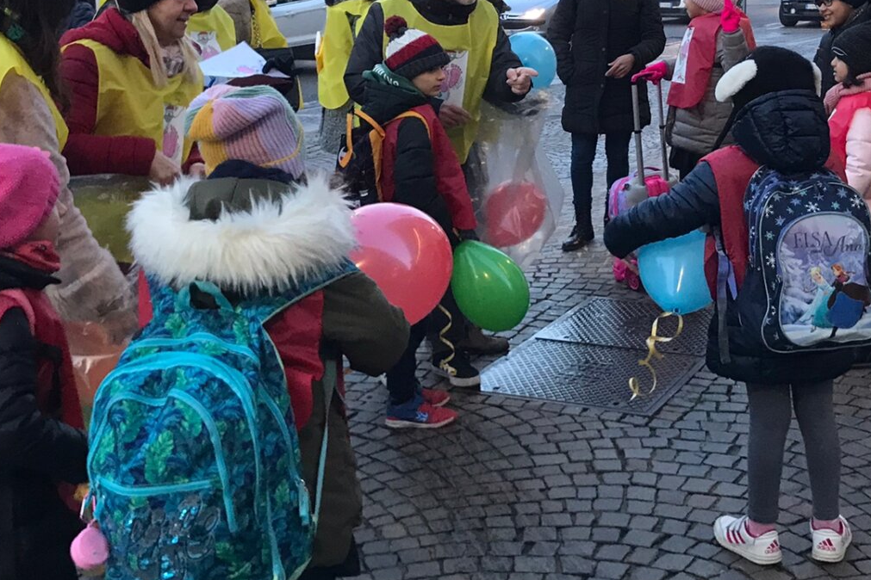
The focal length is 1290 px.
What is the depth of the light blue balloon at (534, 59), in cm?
667.6
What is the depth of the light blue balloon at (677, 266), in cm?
422.7
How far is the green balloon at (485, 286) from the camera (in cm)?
443.8
